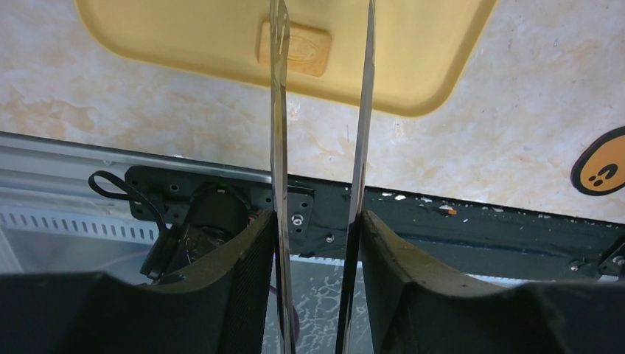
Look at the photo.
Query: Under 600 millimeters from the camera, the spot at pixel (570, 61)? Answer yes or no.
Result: yes
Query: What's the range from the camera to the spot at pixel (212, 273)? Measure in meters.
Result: Maybe 0.077 meters.
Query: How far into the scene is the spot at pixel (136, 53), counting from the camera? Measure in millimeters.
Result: It's 262 millimeters away.
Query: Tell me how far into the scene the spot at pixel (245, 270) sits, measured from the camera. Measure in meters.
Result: Its depth is about 0.084 meters.
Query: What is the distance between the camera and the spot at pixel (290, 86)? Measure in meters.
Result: About 0.283 meters from the camera.
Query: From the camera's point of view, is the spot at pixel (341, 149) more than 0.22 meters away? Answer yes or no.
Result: yes
